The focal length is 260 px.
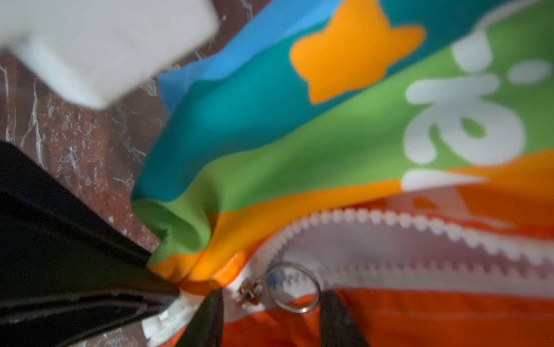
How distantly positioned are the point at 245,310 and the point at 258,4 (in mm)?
119

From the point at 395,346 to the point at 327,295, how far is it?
22mm

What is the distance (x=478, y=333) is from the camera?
7.3 centimetres

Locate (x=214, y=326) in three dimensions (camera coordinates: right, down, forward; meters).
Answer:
(-0.021, 0.046, 0.089)

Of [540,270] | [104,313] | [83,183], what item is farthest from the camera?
[83,183]

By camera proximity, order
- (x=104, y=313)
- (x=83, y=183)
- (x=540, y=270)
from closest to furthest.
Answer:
1. (x=540, y=270)
2. (x=104, y=313)
3. (x=83, y=183)

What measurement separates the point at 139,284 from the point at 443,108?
0.11m

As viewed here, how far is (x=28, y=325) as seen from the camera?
87 millimetres

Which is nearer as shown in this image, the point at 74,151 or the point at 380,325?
the point at 380,325

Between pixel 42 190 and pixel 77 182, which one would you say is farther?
pixel 77 182

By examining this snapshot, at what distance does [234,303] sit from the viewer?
114 mm

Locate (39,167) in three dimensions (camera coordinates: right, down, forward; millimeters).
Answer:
(-73, -2, 78)

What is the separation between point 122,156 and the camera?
0.478 feet

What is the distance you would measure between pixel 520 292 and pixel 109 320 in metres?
0.13

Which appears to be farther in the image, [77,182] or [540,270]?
[77,182]

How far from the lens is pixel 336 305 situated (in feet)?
0.27

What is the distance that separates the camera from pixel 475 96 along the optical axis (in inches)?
2.38

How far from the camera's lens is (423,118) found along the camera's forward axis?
0.06 metres

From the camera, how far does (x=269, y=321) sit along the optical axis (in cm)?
10.7

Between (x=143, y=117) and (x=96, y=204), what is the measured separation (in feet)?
0.21

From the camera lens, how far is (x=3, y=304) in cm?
5.6

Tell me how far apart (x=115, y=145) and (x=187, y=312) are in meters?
0.10

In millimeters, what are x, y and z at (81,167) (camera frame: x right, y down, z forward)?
(-124, -4, 162)
